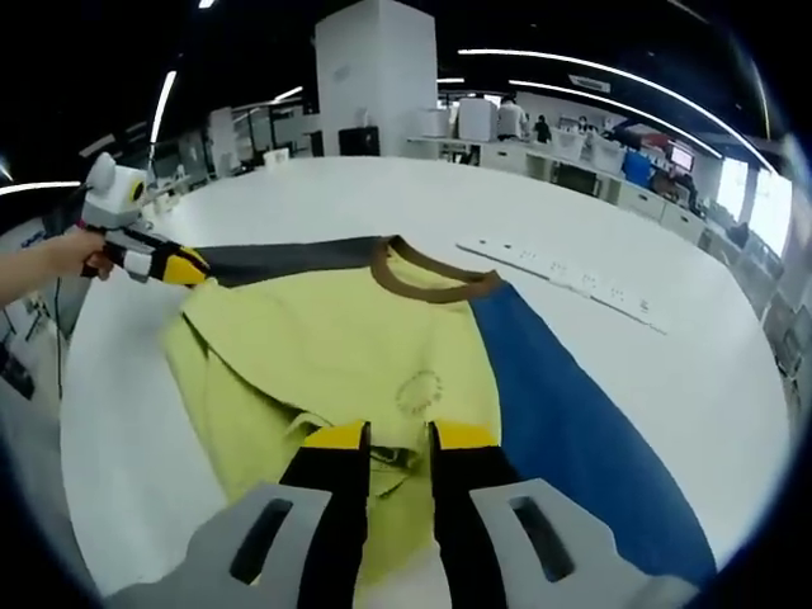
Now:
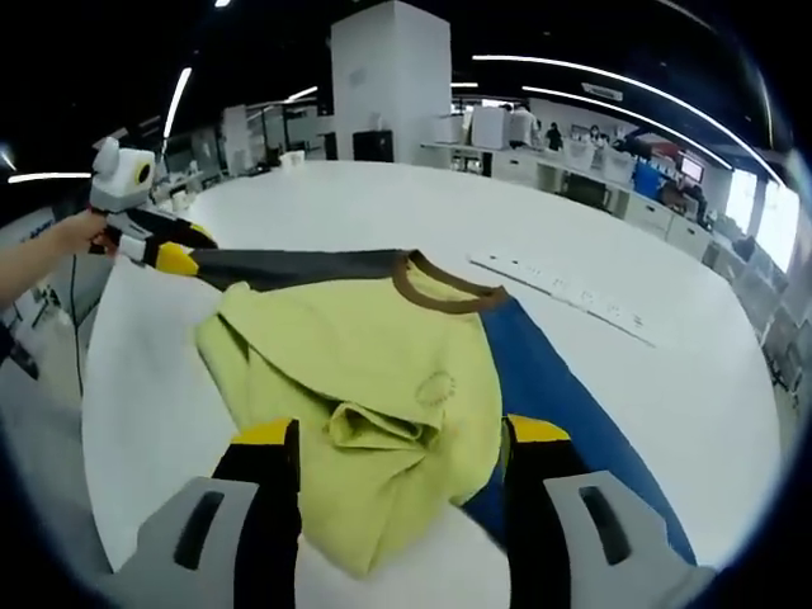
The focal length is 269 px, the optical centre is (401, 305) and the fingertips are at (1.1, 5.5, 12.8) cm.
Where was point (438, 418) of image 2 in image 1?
[419, 429]
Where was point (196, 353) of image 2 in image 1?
[163, 356]
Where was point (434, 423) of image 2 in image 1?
[410, 443]
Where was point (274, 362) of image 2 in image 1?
[232, 364]
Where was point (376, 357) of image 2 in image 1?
[348, 356]
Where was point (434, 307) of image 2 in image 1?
[417, 296]
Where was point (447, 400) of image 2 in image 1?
[431, 405]
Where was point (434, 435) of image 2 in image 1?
[414, 456]
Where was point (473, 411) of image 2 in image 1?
[465, 416]
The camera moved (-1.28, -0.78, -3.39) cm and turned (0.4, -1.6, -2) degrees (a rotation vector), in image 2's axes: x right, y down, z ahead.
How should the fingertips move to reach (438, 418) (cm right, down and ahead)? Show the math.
In image 1: (419, 429)
Lens distortion: small
Corrected for the turn = (419, 429) rotated by (-0.4, 1.6, 2) degrees = (422, 432)
Disparity in x = 422 - 438 = -16 px
Pixels from centre = 422 - 401 = 21 px
Depth = (focal length · move right - pixels from centre · move ahead) / disparity = (269 · (-1.28) - 21 · (-3.39)) / (-16) = (-344.32 - (-71.19)) / (-16) = -273.13 / (-16) = 17.1 cm
Right of the camera ≈ 2.5 cm
Down from the camera ≈ 7.7 cm
From the fingertips = (right, down, depth) - fingertips = (2.5, 7.7, 17.1) - (1.1, 5.5, 12.8) = (1.4, 2.2, 4.3) cm
Would the fingertips close on that exact spot? no
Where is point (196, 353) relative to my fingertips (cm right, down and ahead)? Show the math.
In image 1: (163, 356)
Lens distortion: too large to triangulate
Depth by eye ≈ 22.9 cm
Right of the camera ≈ -22.6 cm
Down from the camera ≈ 5.2 cm
From the fingertips = (right, down, depth) - fingertips = (-22.6, 5.2, 22.9) - (1.1, 5.5, 12.8) = (-23.7, -0.3, 10.1) cm
Would the fingertips close on that exact spot? no
